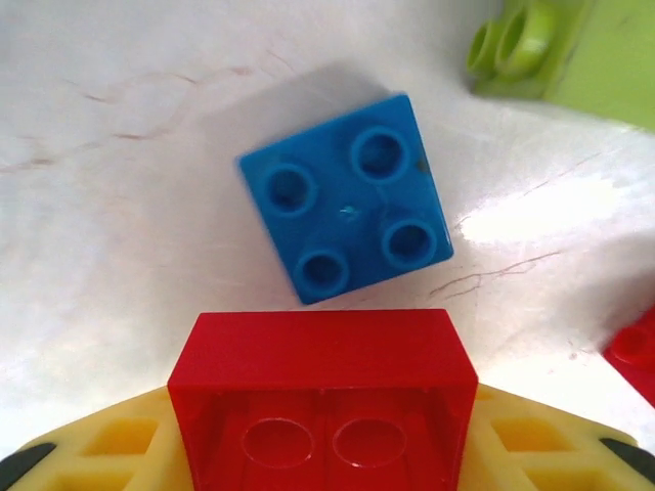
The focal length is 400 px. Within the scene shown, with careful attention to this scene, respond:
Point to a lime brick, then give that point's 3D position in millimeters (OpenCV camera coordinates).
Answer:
[527, 46], at (28, -27, 53)

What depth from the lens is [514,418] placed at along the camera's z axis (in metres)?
0.07

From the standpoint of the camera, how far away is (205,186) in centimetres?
9.1

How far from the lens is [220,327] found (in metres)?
0.08

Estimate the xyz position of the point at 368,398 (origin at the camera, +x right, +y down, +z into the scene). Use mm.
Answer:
(8, 26, 69)

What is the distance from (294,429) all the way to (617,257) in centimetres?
8.4

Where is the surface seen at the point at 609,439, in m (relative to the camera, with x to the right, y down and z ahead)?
(0.045, 0.030, 0.062)

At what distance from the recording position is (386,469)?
72 millimetres

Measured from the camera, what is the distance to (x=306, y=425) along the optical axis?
0.07 m

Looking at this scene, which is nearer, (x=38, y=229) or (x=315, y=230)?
(x=315, y=230)

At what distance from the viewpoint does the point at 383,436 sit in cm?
7.2

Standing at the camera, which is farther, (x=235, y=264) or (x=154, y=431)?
(x=235, y=264)

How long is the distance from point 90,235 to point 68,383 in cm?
4.7

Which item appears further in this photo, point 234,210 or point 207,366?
point 234,210

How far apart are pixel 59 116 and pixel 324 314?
0.07 meters

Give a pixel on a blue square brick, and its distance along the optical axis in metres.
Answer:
(346, 210), 0.074 metres

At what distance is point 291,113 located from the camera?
0.09 meters

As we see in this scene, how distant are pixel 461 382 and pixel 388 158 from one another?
0.130 ft

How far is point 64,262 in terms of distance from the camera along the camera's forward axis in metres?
0.10

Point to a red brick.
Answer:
[322,394]
